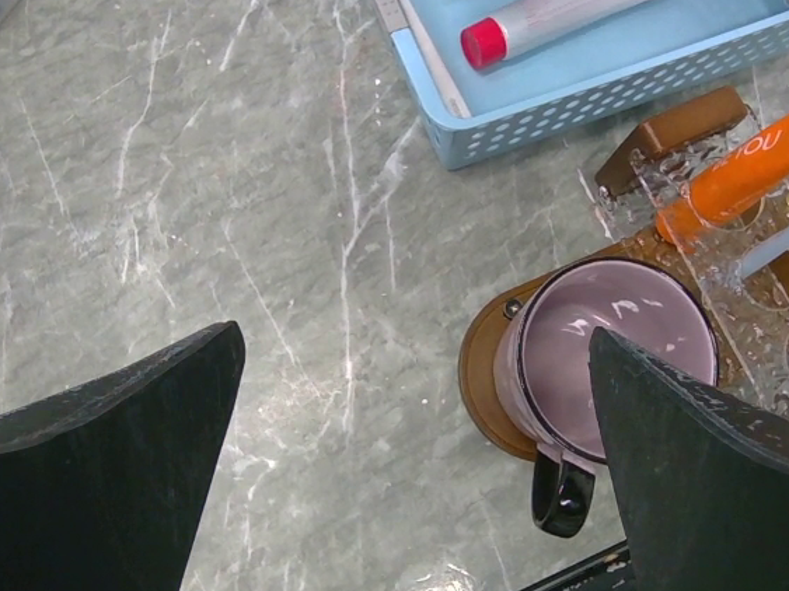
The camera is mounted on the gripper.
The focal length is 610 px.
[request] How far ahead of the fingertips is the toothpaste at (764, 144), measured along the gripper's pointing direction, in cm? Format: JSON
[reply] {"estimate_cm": 13}
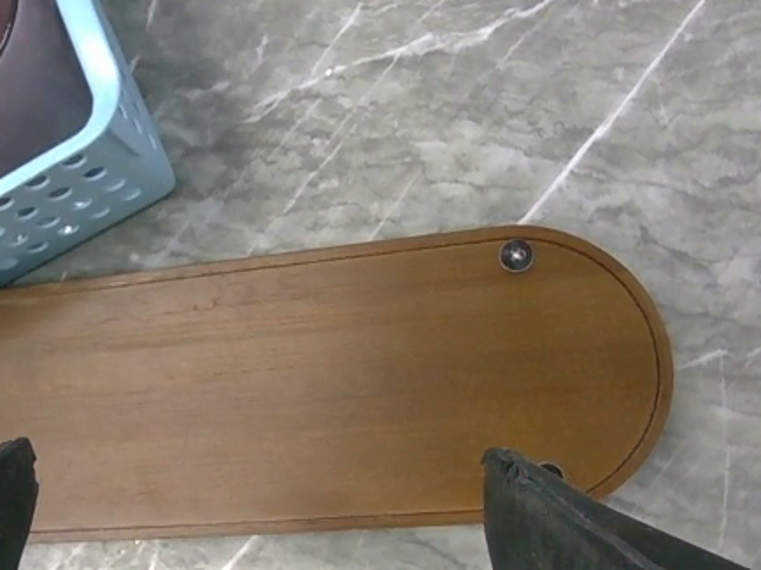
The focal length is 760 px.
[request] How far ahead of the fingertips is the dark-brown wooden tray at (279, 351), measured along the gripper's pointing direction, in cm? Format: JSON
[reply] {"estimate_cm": 10}
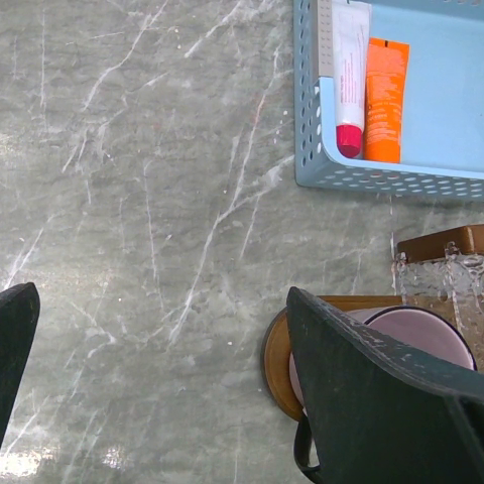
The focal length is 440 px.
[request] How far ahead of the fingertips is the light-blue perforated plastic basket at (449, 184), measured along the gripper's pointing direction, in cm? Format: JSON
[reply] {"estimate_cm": 17}
